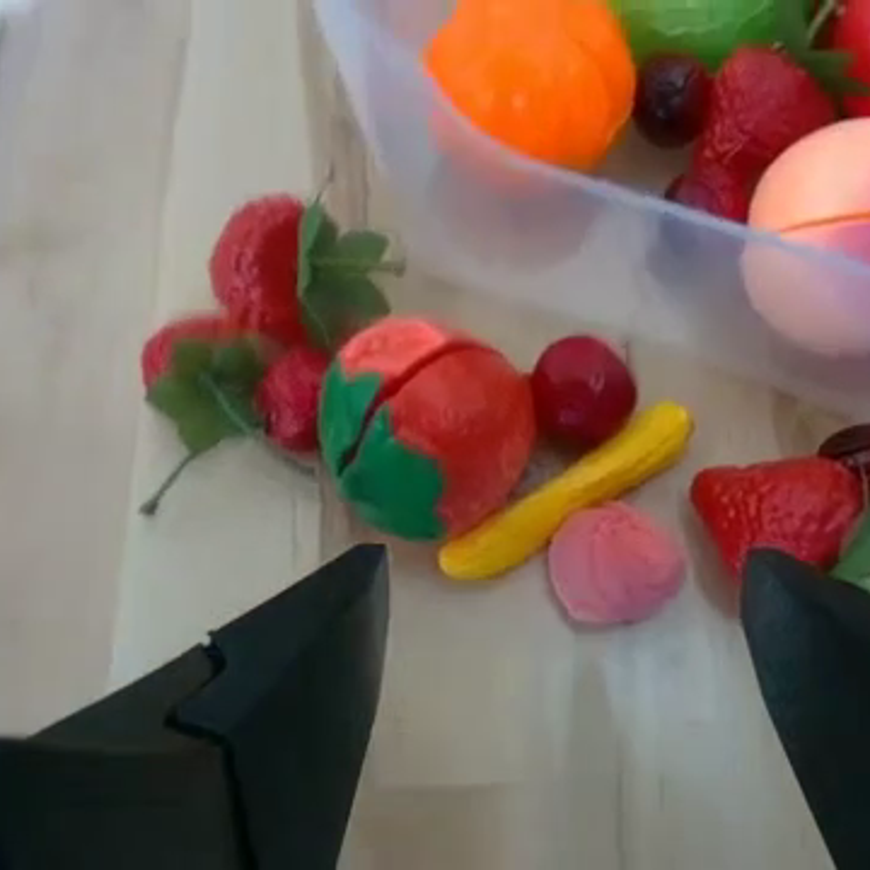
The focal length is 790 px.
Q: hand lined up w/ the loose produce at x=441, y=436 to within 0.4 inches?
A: no
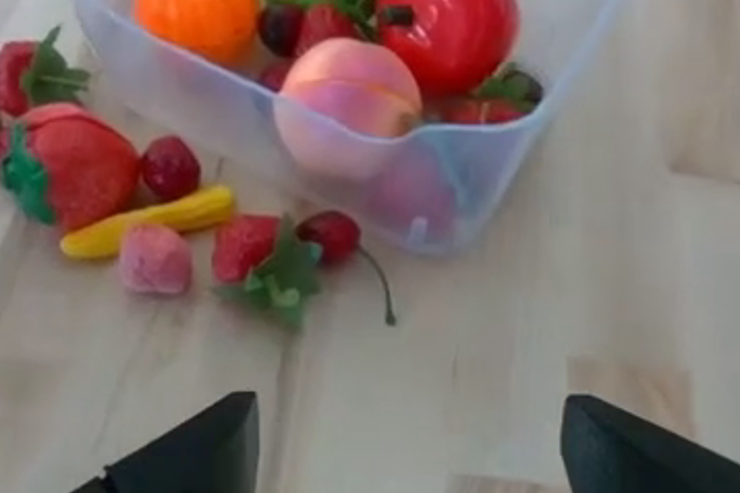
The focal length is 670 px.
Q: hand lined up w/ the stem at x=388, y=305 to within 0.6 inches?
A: no
